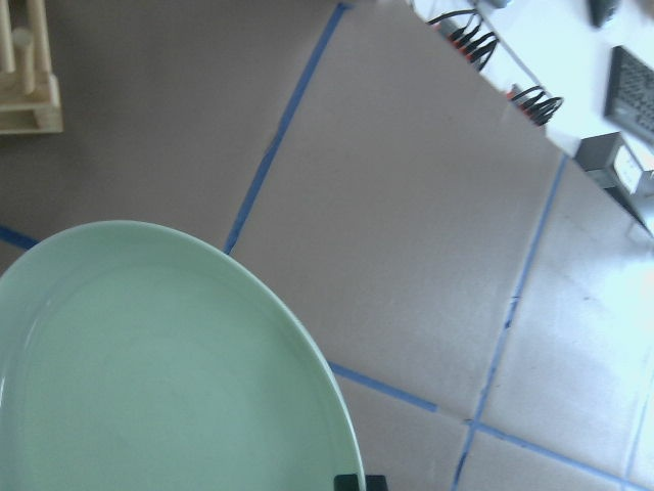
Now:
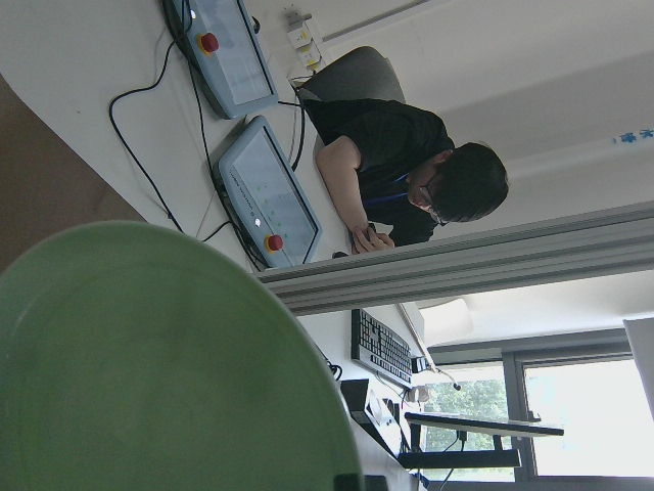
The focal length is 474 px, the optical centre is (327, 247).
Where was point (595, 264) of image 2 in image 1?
out of view
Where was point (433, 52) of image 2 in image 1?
out of view
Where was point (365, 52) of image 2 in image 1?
out of view
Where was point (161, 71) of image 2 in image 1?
out of view
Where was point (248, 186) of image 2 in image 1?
out of view
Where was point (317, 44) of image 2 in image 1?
out of view
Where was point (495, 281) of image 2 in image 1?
out of view
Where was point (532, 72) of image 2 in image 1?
out of view
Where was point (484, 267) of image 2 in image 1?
out of view
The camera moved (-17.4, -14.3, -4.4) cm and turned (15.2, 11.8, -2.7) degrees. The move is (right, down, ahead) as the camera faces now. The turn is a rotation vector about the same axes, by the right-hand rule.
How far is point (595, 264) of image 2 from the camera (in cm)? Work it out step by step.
Match in image 1: out of view, so can't triangulate
Depth ≈ 42.2 cm
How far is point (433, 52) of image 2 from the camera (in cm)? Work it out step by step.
Match in image 1: out of view, so can't triangulate
Depth ≈ 240.5 cm
